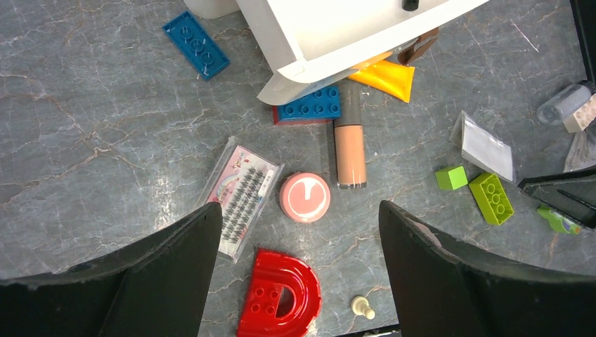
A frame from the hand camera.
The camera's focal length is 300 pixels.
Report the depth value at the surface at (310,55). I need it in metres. 0.263 m
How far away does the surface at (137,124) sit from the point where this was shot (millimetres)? 297 mm
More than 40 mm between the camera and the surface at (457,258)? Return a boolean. True
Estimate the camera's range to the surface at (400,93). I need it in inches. 14.7 in
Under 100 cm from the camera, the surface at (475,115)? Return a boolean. True
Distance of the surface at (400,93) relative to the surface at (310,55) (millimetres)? 159 mm
